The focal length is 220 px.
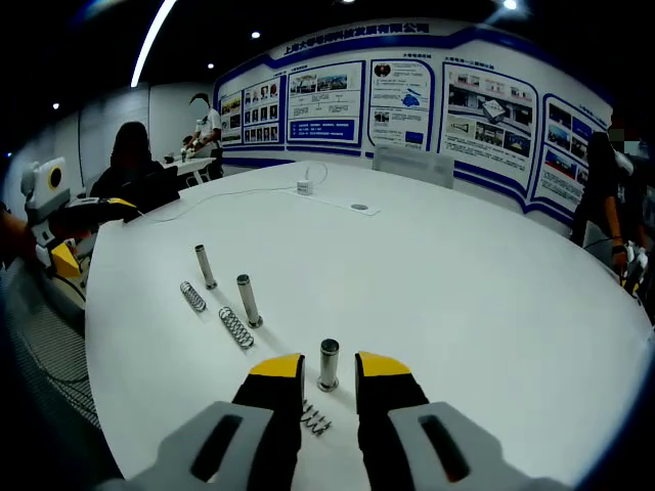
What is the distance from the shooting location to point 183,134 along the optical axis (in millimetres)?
3223

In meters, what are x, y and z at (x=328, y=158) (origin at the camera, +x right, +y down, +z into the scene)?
(-0.040, -1.186, 2.491)

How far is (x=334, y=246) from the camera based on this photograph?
0.342 m

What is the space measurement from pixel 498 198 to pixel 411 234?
186.7 centimetres

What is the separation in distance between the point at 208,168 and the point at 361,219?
237.4 centimetres

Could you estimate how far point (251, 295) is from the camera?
180 mm

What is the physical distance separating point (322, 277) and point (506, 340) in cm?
24.4

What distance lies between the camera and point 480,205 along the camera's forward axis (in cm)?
67.4

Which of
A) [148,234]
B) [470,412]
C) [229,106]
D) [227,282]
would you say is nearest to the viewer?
[470,412]

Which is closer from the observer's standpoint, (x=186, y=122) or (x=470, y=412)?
(x=470, y=412)

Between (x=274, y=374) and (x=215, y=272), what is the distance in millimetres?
233

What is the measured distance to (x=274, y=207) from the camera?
490 mm

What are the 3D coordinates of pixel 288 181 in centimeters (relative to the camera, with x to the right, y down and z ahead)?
(-15.2, -25.5, 72.1)

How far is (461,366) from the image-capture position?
0.511 feet

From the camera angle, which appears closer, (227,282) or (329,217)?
(227,282)

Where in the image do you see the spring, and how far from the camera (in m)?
(314, 415), 0.124 m

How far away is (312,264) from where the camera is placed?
0.296m

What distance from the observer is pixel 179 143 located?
127.81 inches
